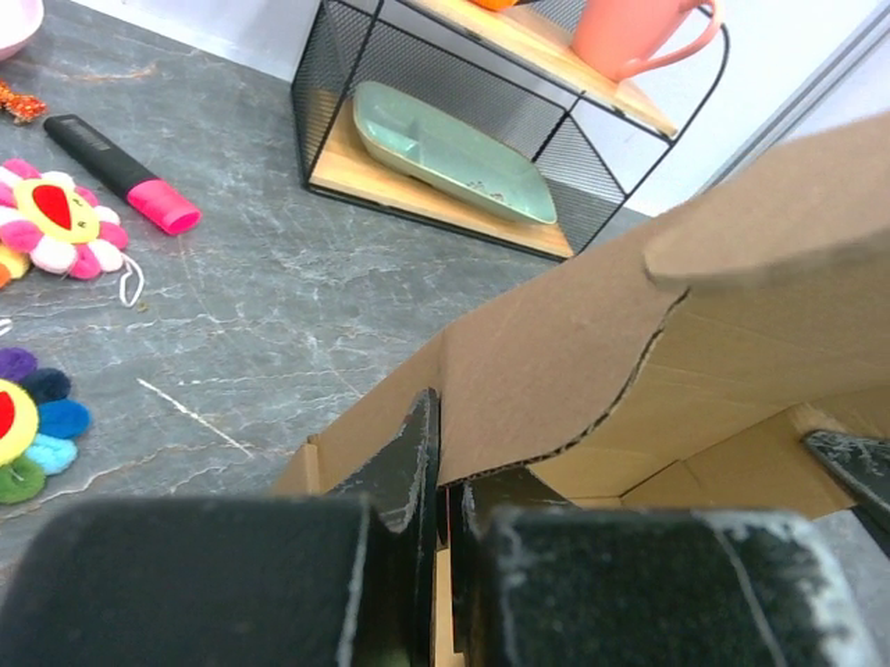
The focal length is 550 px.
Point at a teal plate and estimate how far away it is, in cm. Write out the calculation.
Pixel: (431, 146)
Opposite edges: (353, 110), (553, 202)
Size in the image = sqrt((553 - 353)^2 + (202 - 110)^2) = 220 px
True size: about 21.8 cm
Distance from the camera = focal length * true size / size in the image = 550 * 21.8 / 220 = 54.5 cm
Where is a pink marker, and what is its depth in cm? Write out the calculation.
Pixel: (121, 174)
Opposite edges: (49, 118), (191, 227)
Size in the image = sqrt((191 - 49)^2 + (227 - 118)^2) = 179 px
True size: about 10.7 cm
Distance from the camera = focal length * true size / size in the image = 550 * 10.7 / 179 = 32.9 cm
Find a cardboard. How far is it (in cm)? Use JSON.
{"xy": [573, 381], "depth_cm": 8.6}
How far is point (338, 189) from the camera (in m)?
0.443
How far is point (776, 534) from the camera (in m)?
0.033
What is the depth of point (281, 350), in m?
0.321
